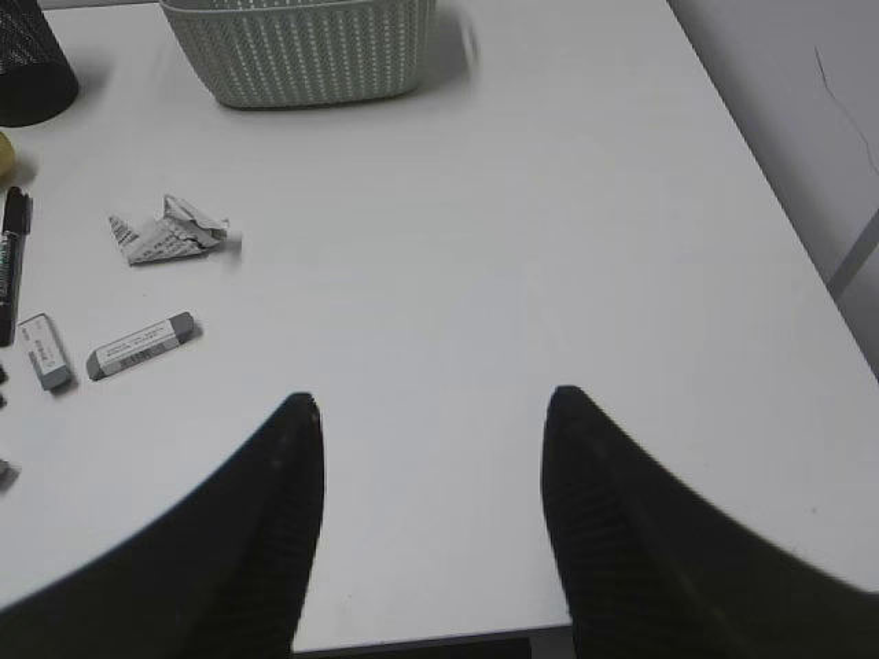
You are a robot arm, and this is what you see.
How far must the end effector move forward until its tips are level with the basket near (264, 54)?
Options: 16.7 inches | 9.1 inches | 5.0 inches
16.7 inches
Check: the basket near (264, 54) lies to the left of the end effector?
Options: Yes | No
Yes
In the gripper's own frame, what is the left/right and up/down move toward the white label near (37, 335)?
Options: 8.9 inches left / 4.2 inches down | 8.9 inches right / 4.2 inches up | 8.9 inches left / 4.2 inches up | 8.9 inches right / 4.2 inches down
8.9 inches left / 4.2 inches down
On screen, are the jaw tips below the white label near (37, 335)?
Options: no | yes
yes
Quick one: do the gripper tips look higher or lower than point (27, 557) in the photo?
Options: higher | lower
higher
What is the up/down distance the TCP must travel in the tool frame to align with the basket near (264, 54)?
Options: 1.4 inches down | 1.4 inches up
1.4 inches up
